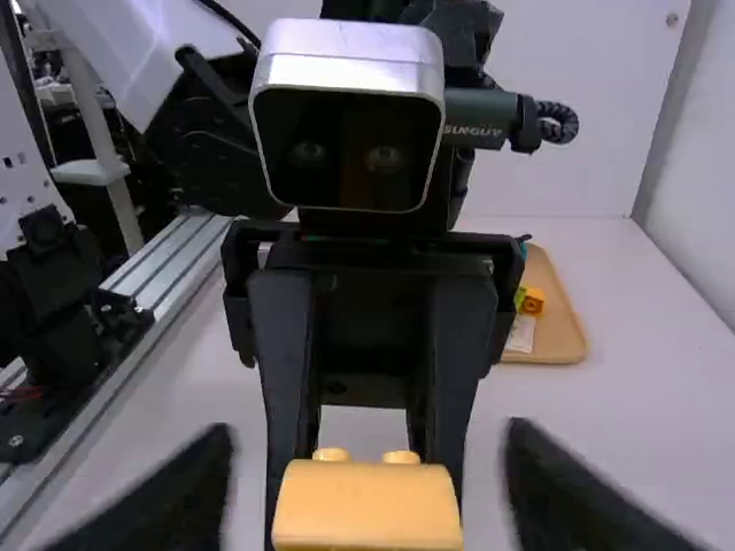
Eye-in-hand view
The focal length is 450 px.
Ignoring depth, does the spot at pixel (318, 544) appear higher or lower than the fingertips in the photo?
Lower.
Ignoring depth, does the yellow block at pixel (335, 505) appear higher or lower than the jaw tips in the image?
Lower.
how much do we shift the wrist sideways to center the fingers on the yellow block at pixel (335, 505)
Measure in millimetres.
Left: 6 millimetres.
